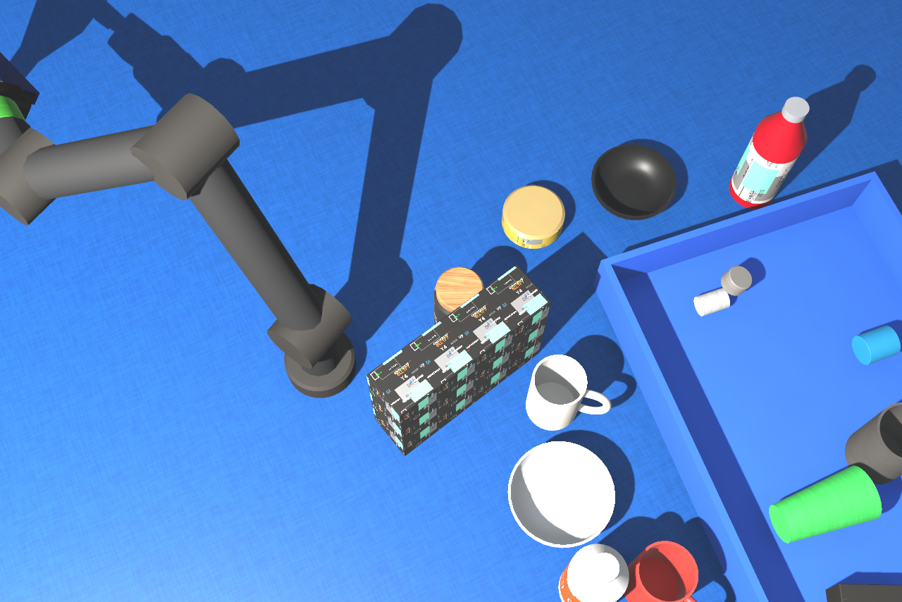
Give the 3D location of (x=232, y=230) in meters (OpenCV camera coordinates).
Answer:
(-0.219, -0.071, 1.024)

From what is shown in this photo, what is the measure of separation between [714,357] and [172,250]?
0.743 metres

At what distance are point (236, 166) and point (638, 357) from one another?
0.624 meters

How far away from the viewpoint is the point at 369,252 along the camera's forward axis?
139.5cm

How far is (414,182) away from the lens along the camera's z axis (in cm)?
144.1

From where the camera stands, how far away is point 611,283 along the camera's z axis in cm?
129.9

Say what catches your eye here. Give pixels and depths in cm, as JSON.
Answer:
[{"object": "mug", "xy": [560, 388], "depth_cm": 131.4}, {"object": "cup", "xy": [827, 506], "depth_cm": 119.4}]

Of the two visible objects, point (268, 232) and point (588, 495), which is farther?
point (588, 495)

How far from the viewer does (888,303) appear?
136.9 cm

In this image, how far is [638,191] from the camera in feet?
4.704

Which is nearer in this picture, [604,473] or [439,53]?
[604,473]

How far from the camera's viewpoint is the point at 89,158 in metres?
0.983

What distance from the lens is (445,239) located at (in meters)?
1.405

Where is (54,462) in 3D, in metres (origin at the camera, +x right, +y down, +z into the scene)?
(-0.495, 0.201, 1.272)

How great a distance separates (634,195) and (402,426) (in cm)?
50.5

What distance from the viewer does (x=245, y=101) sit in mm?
1493

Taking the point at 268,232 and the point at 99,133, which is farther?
the point at 99,133

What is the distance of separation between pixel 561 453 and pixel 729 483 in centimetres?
21.5
